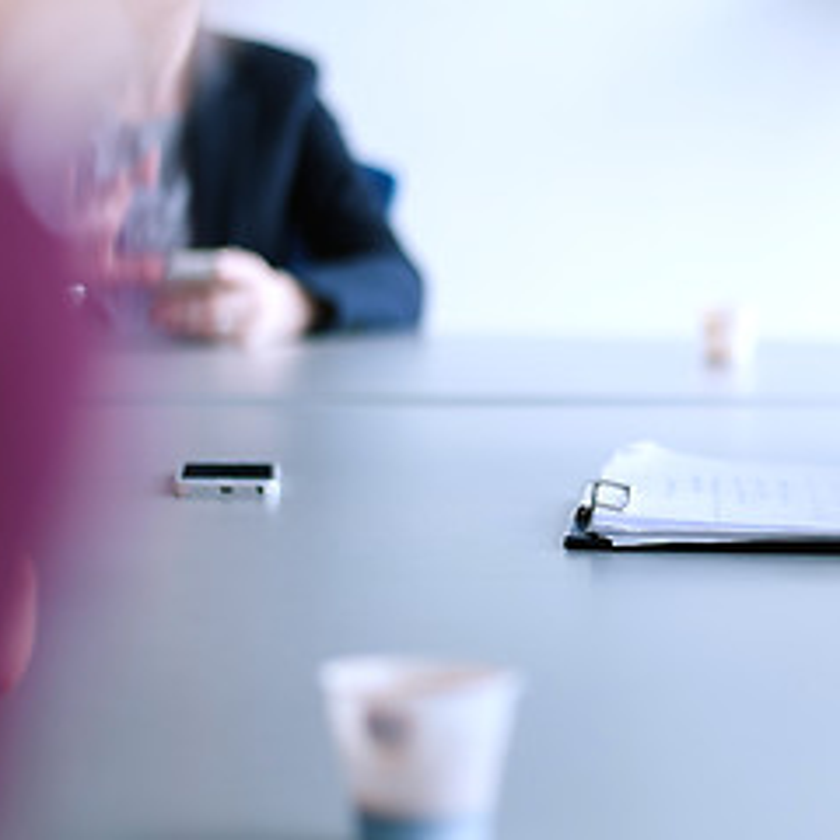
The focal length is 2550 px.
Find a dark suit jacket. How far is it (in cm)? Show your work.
Pixel: (292, 187)
Edges: (201, 43), (390, 327)
Size in pixels = √((390 − 201)² + (327 − 43)²) = 341 px
Real size ≈ 40.6 cm
Distance = focal length × real size / size in pixels = 2550 × 40.6 / 341 = 303.6 cm
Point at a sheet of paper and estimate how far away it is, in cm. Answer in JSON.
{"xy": [834, 495], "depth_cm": 136.2}
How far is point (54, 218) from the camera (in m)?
0.639
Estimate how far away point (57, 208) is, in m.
0.639
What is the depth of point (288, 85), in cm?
306.5
